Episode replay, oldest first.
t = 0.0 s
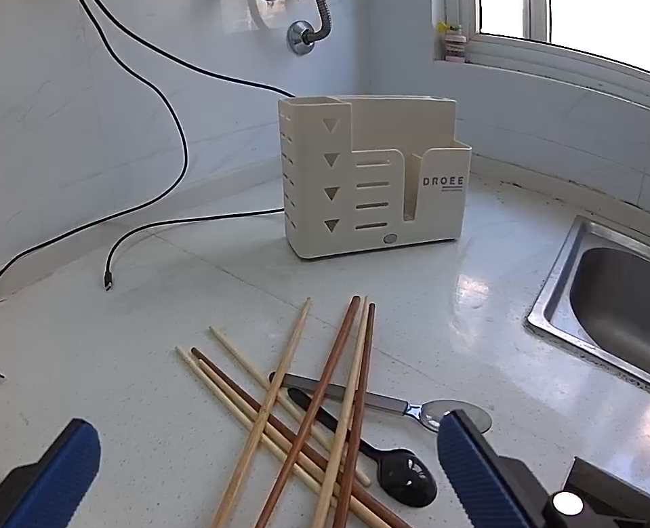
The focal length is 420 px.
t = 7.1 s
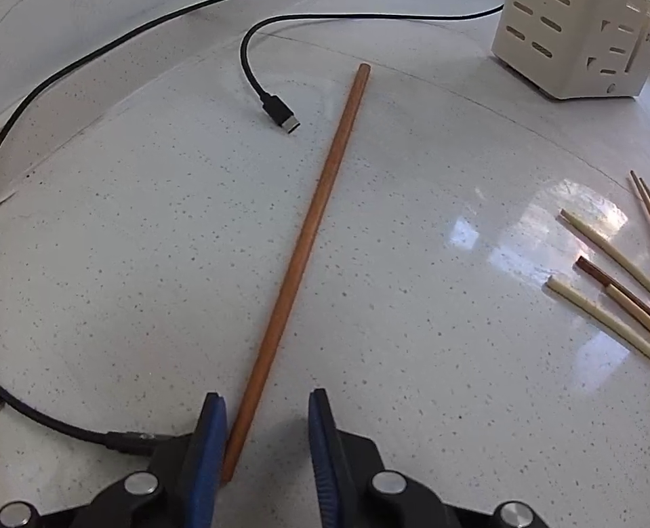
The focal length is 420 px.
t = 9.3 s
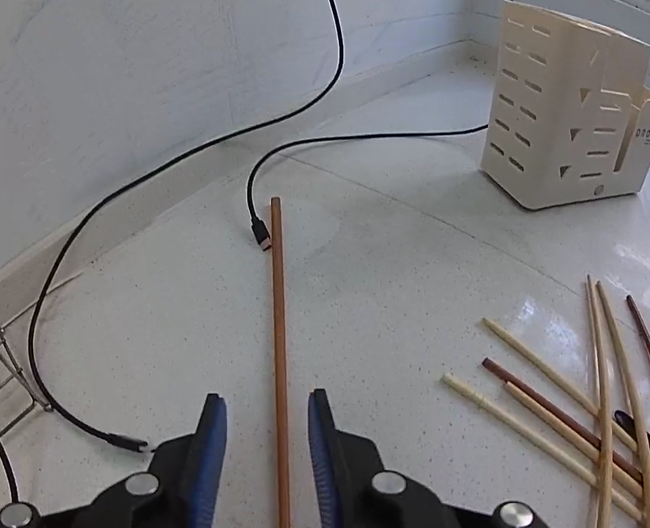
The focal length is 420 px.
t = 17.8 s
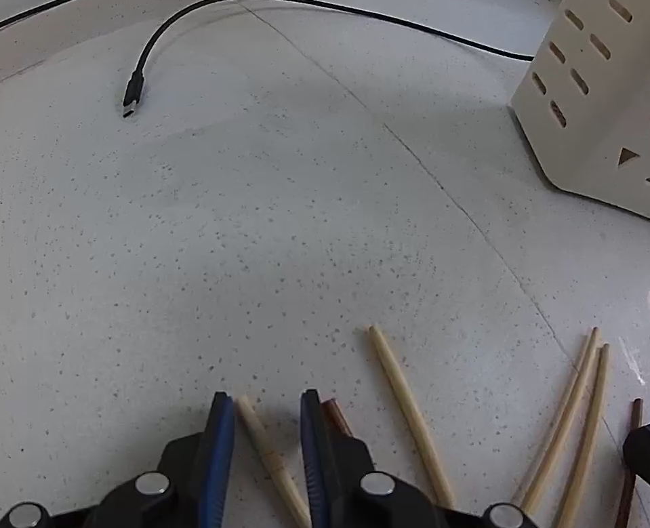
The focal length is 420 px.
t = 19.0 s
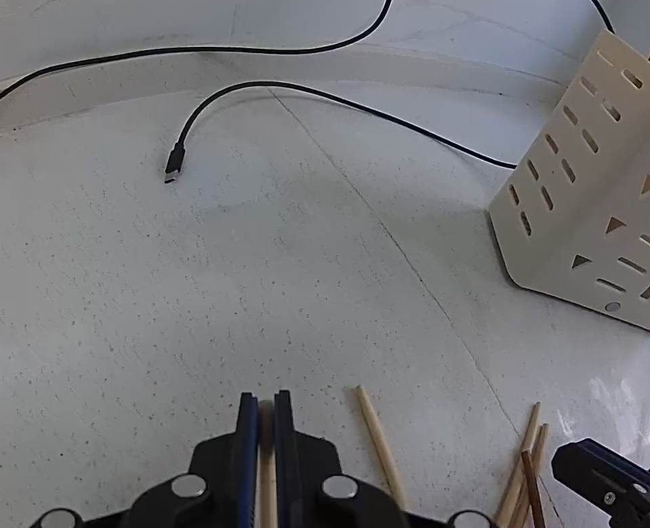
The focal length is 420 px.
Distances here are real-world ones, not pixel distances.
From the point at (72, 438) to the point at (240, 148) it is 20.3 cm.
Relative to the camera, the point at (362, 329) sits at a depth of 20.4 cm.
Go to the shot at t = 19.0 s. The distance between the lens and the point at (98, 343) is 16.0 cm.
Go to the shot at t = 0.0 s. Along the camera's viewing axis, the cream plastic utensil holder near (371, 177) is 42.8 cm out.
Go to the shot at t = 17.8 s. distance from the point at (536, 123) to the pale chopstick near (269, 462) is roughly 21.9 cm
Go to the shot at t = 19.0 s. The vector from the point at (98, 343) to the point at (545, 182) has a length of 26.3 cm.
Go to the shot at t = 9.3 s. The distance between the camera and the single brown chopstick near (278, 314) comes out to 25.1 cm.
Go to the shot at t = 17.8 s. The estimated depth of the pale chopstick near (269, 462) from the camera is 11.6 cm.
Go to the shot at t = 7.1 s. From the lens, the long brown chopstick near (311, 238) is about 16.7 cm away.
